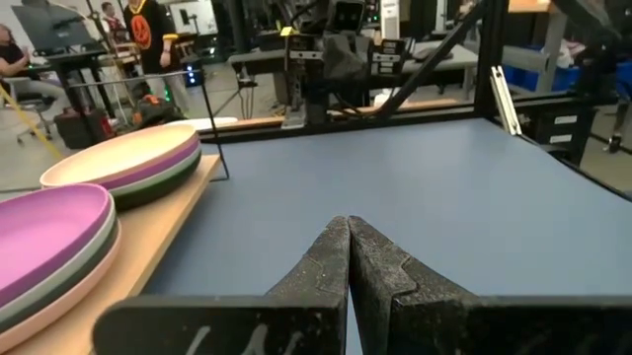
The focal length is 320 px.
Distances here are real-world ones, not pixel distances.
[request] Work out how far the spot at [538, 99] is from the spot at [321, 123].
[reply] Best guess: 48.5 centimetres.
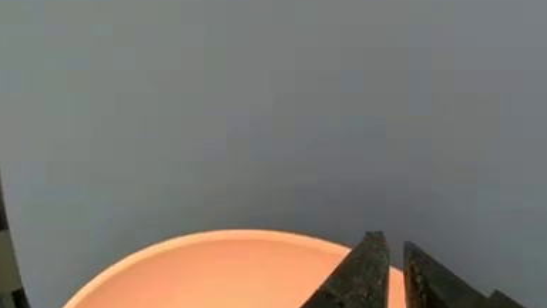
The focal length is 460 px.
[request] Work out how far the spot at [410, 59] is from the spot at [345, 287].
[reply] Best guess: 9.8 centimetres.
